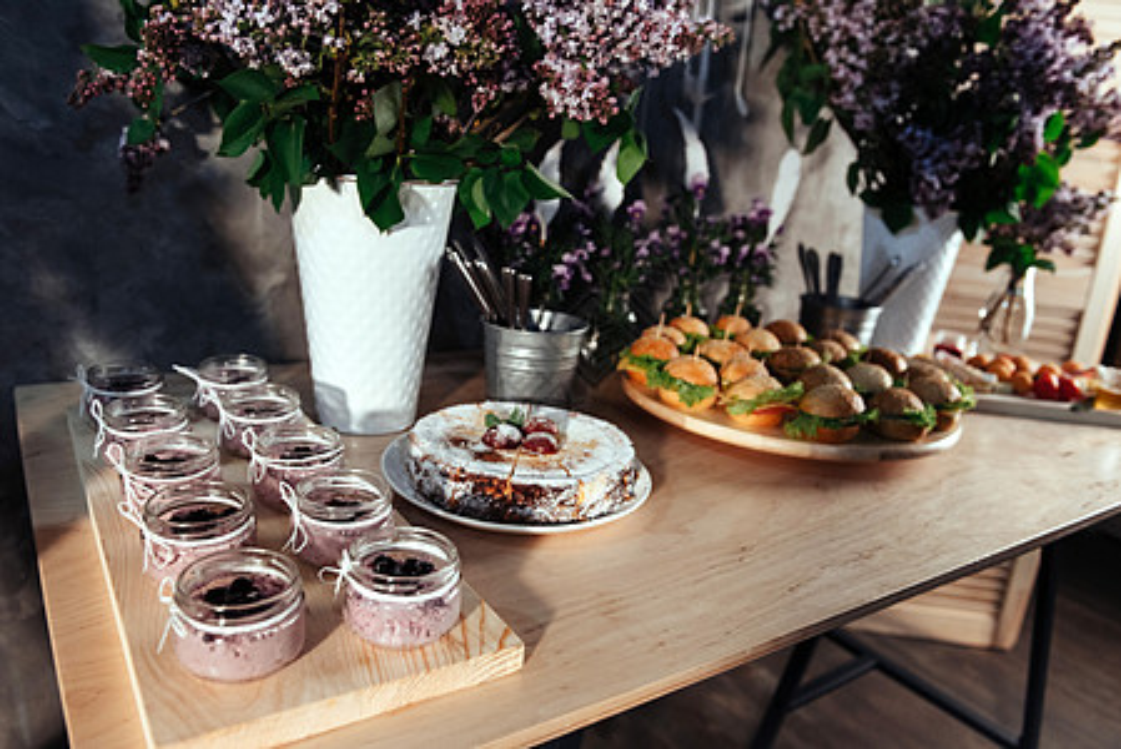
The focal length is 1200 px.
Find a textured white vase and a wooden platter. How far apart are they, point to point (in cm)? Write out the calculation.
Textured white vase: pixel (368, 303), depth ≈ 131.3 cm
Wooden platter: pixel (785, 443), depth ≈ 143.8 cm
Offset across the image ≈ 50.6 cm
Depth offset = 143.8 − 131.3 = 12.5 cm
Straight-line distance = √(offset across the image² + depth offset²) = √(50.6² + 12.5²) = 52.1 cm
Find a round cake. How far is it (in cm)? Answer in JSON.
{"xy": [520, 468], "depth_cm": 120.3}
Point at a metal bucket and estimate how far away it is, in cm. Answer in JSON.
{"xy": [533, 358], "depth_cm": 140.8}
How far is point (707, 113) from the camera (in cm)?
199.4
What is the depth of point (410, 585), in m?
0.97
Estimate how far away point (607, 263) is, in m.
1.66
